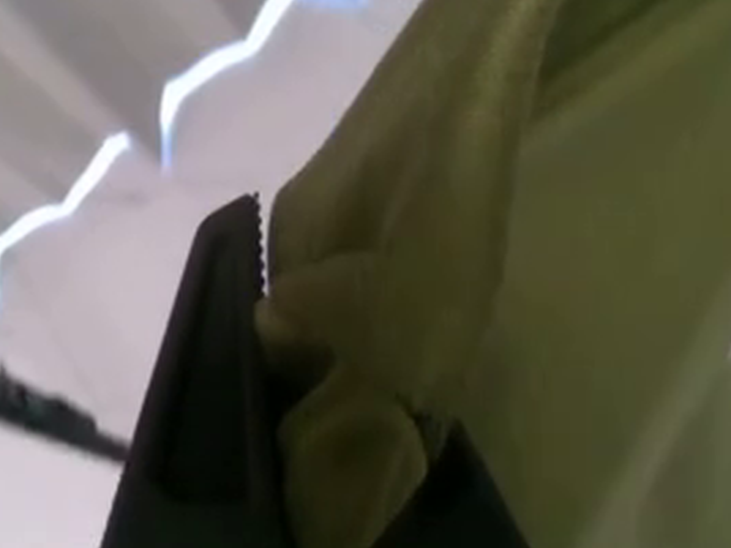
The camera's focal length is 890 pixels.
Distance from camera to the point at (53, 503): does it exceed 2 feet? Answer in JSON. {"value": true}
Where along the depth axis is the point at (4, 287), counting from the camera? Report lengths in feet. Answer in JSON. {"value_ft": 4.7}
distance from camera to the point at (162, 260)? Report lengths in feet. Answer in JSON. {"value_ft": 4.4}
